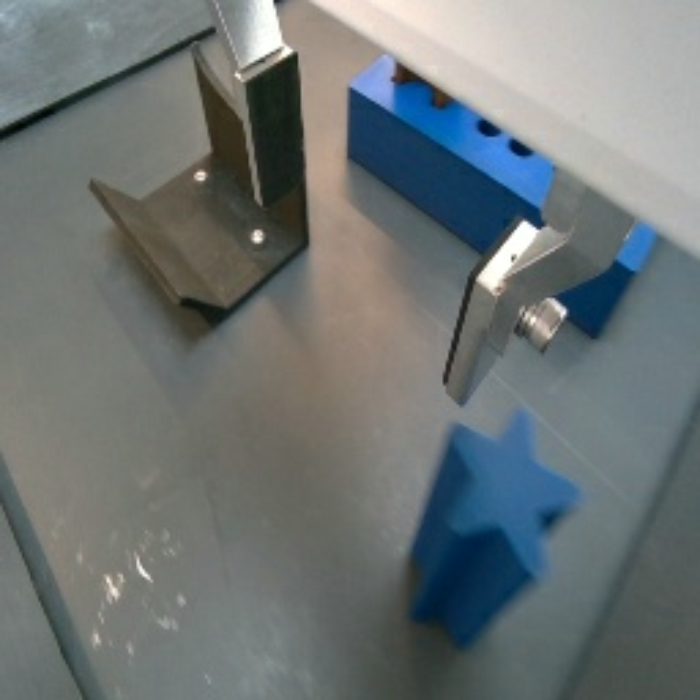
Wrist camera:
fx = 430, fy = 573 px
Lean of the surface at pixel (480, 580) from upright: 1 deg
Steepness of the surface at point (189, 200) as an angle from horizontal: 1 deg
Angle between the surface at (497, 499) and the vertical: 90 deg
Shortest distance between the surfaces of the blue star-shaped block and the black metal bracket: 8.3cm
